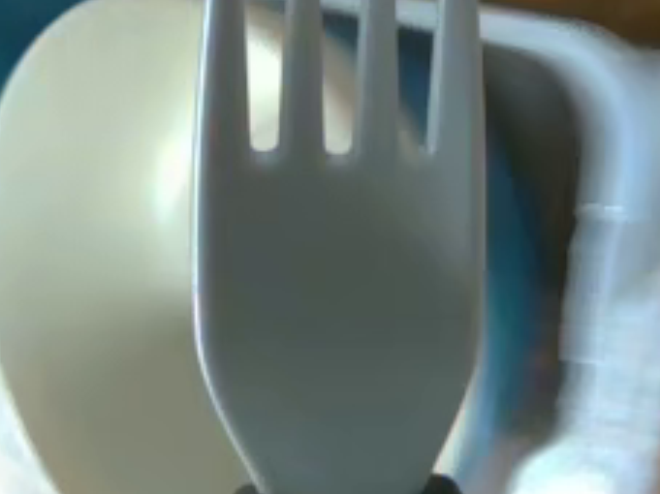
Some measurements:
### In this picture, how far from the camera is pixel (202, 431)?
306 millimeters

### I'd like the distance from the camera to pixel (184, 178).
318 millimeters

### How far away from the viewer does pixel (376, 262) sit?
90 millimeters

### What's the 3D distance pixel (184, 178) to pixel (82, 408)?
81 millimeters

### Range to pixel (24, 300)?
296 millimeters

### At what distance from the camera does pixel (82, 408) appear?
299 millimeters

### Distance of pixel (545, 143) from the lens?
270 millimeters

